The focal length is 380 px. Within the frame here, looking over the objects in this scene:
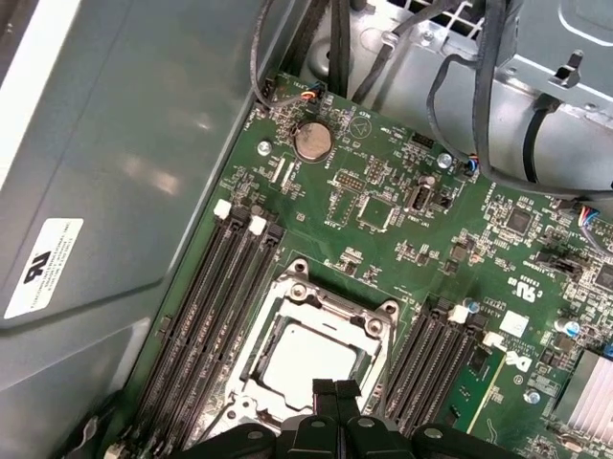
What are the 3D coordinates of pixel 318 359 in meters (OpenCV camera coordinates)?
(0.006, 0.068, 0.206)

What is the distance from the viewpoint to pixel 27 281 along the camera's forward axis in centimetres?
10.2

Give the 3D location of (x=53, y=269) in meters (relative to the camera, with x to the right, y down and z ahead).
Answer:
(-0.075, 0.010, 0.110)

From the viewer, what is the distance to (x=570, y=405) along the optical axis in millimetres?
201

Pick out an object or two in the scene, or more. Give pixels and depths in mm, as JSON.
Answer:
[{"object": "white label", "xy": [43, 269], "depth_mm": 106}, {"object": "case wall", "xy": [145, 143], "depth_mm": 129}]

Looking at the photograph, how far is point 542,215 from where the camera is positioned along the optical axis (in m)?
0.209

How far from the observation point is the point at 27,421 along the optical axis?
143 millimetres

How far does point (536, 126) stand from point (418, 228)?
8.7 centimetres

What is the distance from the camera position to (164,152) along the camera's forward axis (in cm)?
14.5

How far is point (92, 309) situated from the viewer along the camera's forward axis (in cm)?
14.5

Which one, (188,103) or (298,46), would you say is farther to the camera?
(298,46)

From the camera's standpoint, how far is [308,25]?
226mm

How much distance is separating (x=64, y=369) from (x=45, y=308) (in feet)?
0.162

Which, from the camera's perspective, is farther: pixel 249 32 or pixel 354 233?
pixel 354 233

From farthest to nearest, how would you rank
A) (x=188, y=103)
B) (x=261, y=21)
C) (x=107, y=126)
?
(x=261, y=21) > (x=188, y=103) > (x=107, y=126)

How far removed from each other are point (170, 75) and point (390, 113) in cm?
13.9

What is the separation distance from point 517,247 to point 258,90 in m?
0.164

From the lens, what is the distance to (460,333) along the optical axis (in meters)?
0.204
